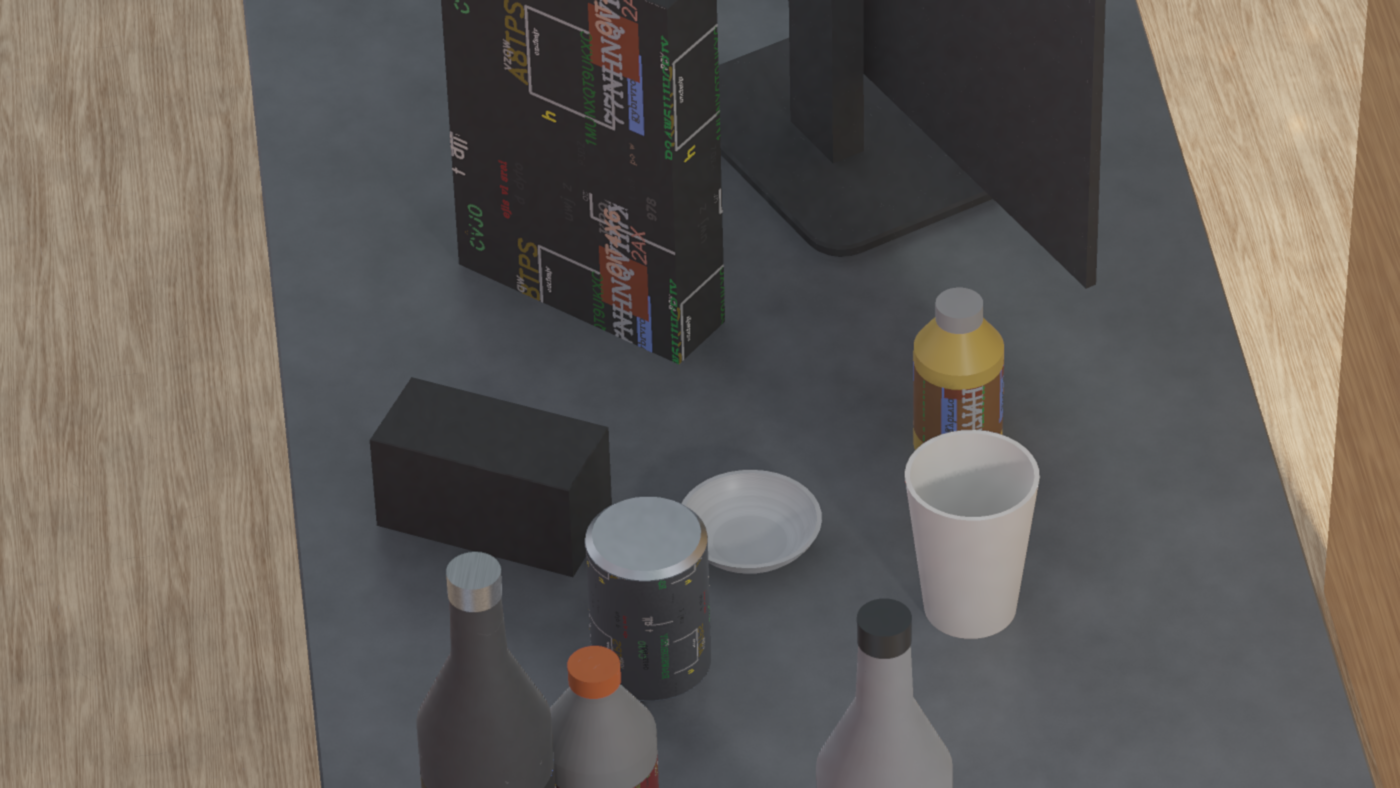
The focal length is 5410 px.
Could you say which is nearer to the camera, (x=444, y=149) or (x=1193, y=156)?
(x=444, y=149)

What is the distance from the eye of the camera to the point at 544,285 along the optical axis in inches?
141.35

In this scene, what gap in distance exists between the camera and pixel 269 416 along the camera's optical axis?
4.703m

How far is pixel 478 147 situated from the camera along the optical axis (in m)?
3.549

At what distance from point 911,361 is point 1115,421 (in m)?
0.144

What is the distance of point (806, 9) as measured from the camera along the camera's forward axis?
11.934 feet

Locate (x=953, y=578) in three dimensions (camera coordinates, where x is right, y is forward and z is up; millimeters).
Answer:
(155, 3314, -113)

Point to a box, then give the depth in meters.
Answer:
[490,475], 3.371 meters

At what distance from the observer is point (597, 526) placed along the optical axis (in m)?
3.276

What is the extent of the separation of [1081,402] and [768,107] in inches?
14.25

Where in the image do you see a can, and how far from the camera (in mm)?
(651,594), 3253 mm

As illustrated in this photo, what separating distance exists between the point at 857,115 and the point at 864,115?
0.054 m

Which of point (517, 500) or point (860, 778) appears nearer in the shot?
point (860, 778)

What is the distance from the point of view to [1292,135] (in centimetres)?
496.2

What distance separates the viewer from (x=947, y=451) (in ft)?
10.939

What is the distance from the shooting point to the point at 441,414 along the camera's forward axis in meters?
3.408

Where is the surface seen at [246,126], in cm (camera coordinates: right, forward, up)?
(-42.0, 500.6, 24.8)

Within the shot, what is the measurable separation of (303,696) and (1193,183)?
1007mm

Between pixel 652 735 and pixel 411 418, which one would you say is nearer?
pixel 652 735
